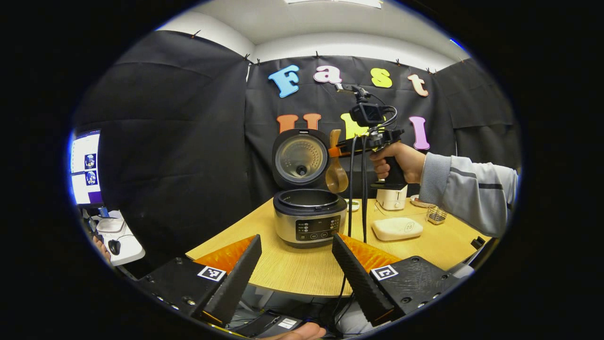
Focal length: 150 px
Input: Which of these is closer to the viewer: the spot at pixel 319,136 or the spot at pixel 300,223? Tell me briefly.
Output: It looks like the spot at pixel 300,223 is nearer.
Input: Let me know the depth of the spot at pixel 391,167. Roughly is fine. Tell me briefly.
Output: 29cm from the camera.
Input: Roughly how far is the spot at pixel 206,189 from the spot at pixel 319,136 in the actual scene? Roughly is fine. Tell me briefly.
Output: It's about 73cm.
